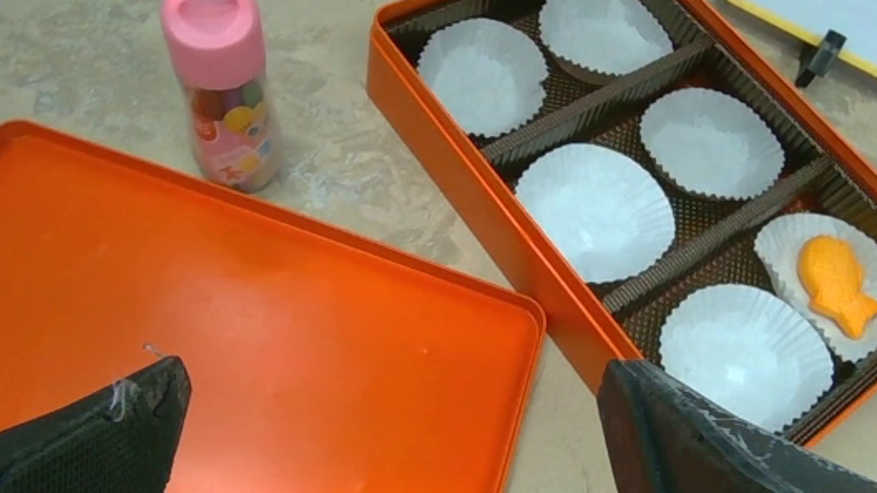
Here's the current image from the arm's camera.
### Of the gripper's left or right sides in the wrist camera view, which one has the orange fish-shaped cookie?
Right.

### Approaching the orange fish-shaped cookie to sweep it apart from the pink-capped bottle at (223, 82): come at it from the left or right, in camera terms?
Left.

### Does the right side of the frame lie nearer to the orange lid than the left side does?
No.

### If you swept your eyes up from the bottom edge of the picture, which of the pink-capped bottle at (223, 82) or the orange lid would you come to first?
The orange lid.

